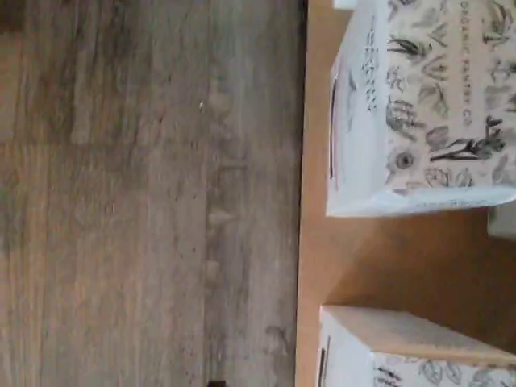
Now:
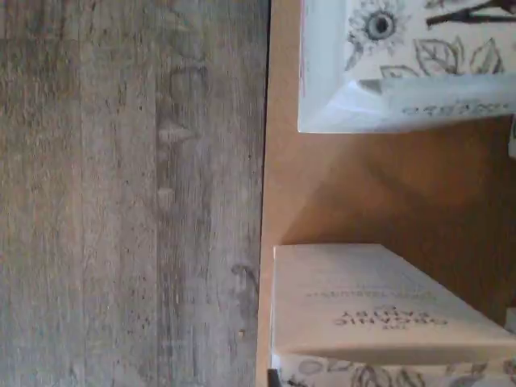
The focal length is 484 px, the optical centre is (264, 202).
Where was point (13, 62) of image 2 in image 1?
[94, 161]
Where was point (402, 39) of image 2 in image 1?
[417, 168]
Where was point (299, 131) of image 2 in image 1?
[327, 214]
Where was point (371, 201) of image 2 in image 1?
[384, 269]
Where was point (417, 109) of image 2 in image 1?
[425, 204]
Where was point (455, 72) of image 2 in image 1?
[447, 185]
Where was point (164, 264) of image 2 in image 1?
[210, 325]
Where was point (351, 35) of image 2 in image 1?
[388, 165]
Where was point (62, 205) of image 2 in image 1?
[127, 275]
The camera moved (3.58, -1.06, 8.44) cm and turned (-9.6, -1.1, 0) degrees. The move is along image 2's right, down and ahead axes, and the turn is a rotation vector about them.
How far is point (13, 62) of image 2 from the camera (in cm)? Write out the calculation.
Match in image 1: (94, 161)
Lens distortion: small
With the camera's turn undone = (94, 161) rotated by (9.6, 1.1, 0) degrees = (100, 78)
Disparity in x = 100 - 13 = 87 px
Pixels from centre = 100 - 264 = -164 px
Depth = (focal length * move right - pixels from centre * move ahead) / disparity = (484 * 3.58 - (-164) * 8.44) / 87 = (1732.72 - (-1384.16)) / 87 = 3116.88 / 87 = 35.8 cm
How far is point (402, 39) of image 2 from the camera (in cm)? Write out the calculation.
Match in image 1: (417, 168)
Lens distortion: small
With the camera's turn undone = (417, 168) rotated by (9.6, 1.1, 0) degrees = (432, 84)
Disparity in y = 84 - 39 = 45 px
Pixels from centre = 84 - 202 = -118 px
Depth = (focal length * move down - pixels from centre * move ahead) / disparity = (484 * (-1.06) - (-118) * 8.44) / 45 = (-513.04 - (-995.92)) / 45 = 482.88 / 45 = 10.7 cm
